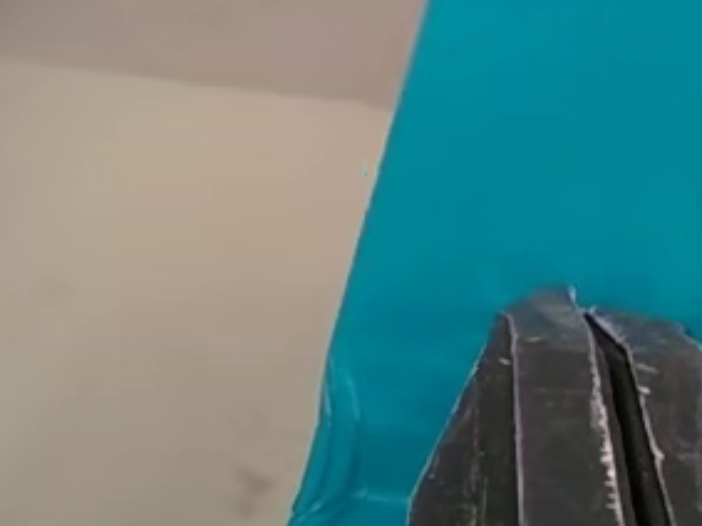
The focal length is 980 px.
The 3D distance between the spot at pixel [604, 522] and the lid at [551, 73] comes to 3.2 in.
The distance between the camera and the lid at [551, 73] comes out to 5.2 in.
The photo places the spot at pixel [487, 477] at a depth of 2.6 in.
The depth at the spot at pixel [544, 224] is 4.7 in.
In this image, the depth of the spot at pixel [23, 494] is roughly 8.8 in.
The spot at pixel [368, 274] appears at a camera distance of 4.9 in.
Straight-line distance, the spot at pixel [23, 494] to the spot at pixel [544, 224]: 5.9 in.
